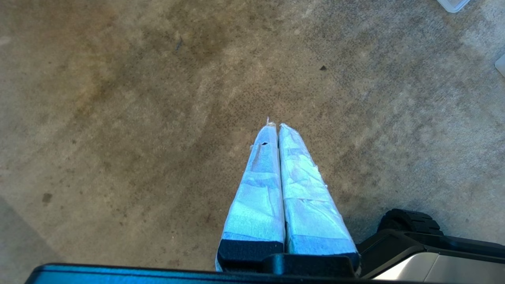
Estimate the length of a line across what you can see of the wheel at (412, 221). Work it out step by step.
True size ≈ 10.8 cm
Edge pixels: (381, 219), (437, 223)
Size in pixels = √((437 − 381)² + (223 − 219)²) = 56 px
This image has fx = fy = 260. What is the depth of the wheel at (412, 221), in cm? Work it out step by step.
Distance from the camera = focal length × true size / size in pixels = 260 × 10.8 / 56 = 50.1 cm
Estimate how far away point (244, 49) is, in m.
0.560
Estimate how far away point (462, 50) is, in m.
0.568
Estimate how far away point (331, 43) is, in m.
0.562
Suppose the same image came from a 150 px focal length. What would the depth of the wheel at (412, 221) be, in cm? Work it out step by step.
Distance from the camera = focal length × true size / size in pixels = 150 × 10.8 / 56 = 28.9 cm
